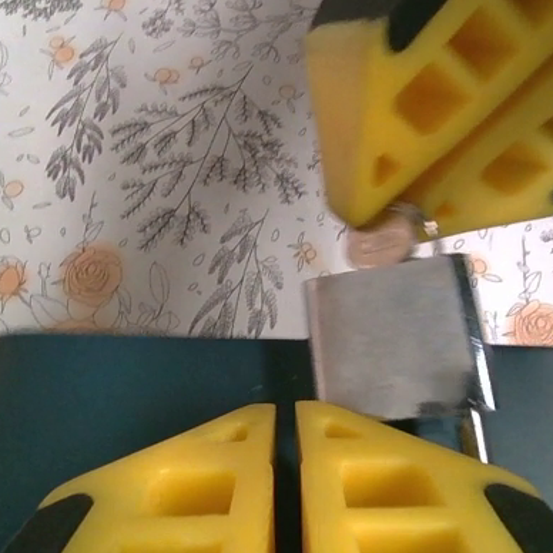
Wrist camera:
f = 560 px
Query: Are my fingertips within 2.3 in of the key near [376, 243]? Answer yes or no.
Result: Yes
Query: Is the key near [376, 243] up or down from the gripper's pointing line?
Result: Up
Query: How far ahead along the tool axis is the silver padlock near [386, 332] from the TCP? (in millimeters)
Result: Approx. 6 mm
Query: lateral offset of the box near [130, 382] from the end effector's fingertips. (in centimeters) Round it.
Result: 3 cm to the left
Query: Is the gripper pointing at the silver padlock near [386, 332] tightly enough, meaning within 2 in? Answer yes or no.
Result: Yes
